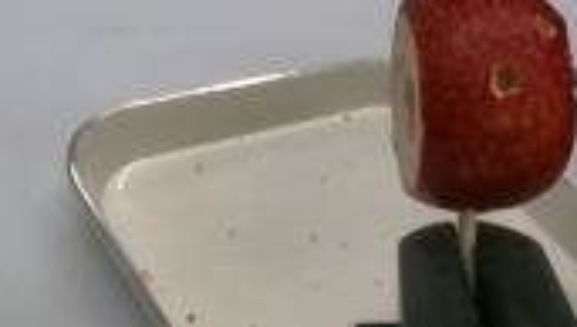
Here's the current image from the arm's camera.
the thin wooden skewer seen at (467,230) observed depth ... 4 inches
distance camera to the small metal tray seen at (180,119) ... 10 inches
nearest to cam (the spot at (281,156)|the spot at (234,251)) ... The spot at (234,251)
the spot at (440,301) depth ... 3 inches
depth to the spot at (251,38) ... 12 inches
